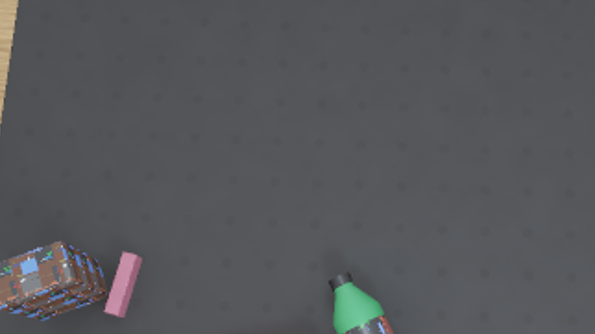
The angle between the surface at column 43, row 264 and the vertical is 90 degrees.
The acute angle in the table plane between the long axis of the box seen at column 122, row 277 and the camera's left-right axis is 75 degrees.
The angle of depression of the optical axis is 74 degrees.
